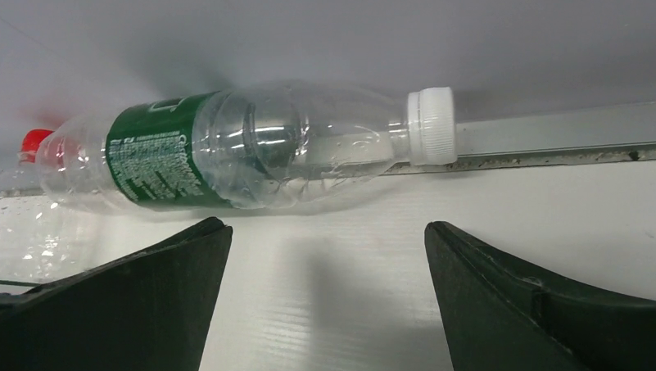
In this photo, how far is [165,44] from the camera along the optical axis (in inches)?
6.45

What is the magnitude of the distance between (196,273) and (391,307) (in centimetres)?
8.8

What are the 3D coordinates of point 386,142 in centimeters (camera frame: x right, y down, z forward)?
(2.4, -1.8, 14.6)

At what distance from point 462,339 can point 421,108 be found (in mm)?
89

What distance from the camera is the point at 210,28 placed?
0.497ft

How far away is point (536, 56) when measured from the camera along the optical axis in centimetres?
14.4

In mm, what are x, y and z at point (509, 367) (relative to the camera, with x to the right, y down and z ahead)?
(42, 42, 80)

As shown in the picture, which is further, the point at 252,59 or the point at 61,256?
the point at 61,256

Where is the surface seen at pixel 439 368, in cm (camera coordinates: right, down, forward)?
(4.6, 7.5, 14.3)

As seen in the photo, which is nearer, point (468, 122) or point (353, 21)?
point (353, 21)

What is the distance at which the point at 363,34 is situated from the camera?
0.145m

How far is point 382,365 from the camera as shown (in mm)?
152

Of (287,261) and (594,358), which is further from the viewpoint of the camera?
(287,261)

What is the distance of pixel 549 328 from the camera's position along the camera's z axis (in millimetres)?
66

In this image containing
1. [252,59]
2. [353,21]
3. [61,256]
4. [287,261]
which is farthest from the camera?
[61,256]

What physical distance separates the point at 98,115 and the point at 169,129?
2.52 inches

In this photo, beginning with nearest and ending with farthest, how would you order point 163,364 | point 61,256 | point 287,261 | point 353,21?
1. point 163,364
2. point 353,21
3. point 287,261
4. point 61,256

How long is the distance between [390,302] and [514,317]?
8.6 cm

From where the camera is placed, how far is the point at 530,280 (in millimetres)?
82

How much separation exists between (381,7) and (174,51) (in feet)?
0.325

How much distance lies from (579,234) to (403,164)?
0.266ft

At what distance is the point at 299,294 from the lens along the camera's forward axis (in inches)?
6.97

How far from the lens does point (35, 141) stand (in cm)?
22.3
